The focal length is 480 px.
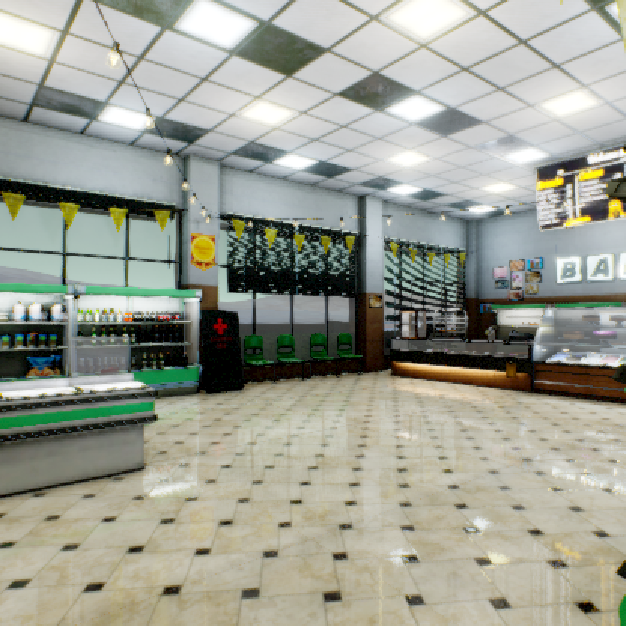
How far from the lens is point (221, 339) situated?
33.7 ft

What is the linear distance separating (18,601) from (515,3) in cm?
670

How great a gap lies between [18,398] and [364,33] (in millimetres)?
5416

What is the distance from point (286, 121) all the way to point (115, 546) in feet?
23.7

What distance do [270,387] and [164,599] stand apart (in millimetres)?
8044

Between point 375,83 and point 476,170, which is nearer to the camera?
point 375,83

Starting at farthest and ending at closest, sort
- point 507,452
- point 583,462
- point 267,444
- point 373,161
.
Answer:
1. point 373,161
2. point 267,444
3. point 507,452
4. point 583,462

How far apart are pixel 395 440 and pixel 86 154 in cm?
791

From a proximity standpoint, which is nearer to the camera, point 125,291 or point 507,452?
point 507,452

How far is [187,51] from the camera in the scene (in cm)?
641

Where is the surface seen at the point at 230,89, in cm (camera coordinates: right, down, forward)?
(-123, -343, 741)

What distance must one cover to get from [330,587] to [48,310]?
26.0 feet

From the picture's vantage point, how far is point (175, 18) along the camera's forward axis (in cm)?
570

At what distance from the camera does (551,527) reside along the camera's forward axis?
335 cm

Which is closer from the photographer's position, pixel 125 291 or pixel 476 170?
pixel 125 291

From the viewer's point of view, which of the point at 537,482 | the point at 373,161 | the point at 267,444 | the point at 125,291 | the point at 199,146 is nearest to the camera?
the point at 537,482

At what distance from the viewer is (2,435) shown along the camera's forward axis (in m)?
4.23

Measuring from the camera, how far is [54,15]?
18.9ft

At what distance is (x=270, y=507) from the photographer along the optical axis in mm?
3886

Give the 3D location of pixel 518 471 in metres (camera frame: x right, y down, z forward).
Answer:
(2.02, 1.54, 4.58)

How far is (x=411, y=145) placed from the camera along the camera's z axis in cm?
951

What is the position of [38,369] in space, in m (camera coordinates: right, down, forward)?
(-4.47, 0.91, 8.35)

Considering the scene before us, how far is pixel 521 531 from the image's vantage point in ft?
10.8
